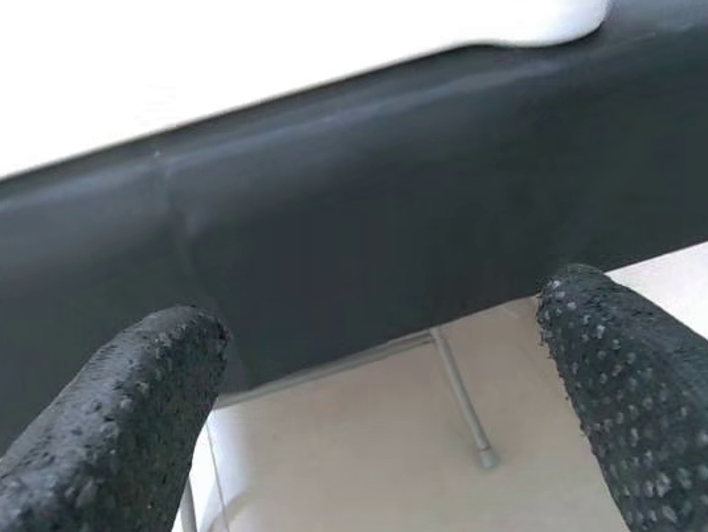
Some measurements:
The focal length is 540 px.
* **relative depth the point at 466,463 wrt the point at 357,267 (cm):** 54.2
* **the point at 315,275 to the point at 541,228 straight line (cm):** 12.2
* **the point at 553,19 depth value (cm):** 23.5
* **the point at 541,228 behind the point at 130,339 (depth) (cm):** 20.8
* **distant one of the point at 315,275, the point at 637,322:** point at 315,275
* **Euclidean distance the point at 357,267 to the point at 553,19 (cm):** 14.2
